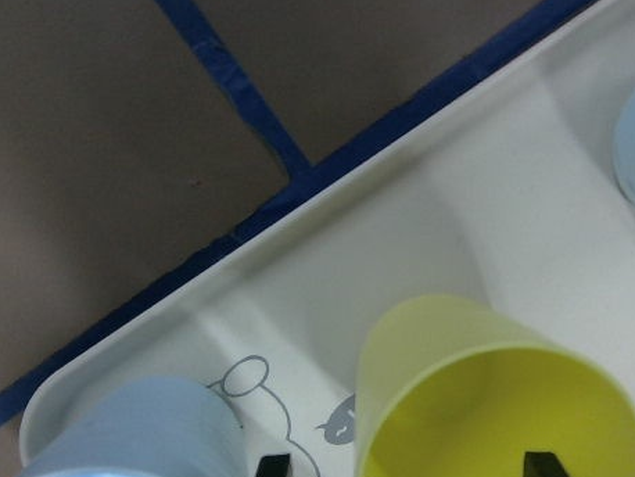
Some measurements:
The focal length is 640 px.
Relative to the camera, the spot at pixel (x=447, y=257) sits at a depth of 23.2 centimeters.
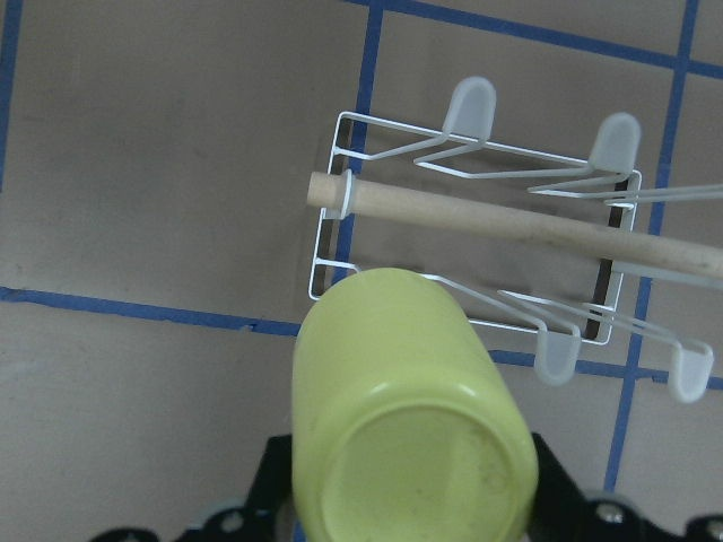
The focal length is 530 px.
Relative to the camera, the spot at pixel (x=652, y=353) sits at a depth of 41.2 centimeters.
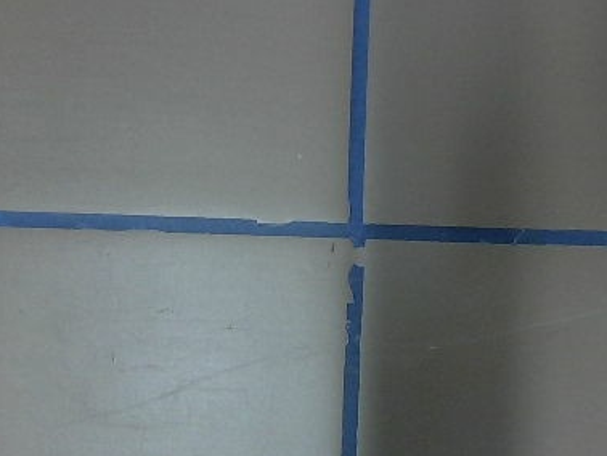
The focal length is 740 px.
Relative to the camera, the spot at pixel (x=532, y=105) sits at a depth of 46.2 centimeters.
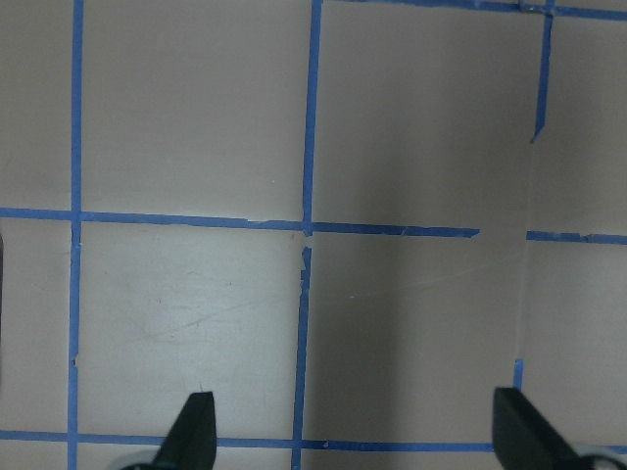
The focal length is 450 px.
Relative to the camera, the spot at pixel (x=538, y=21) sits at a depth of 47.8 centimeters.
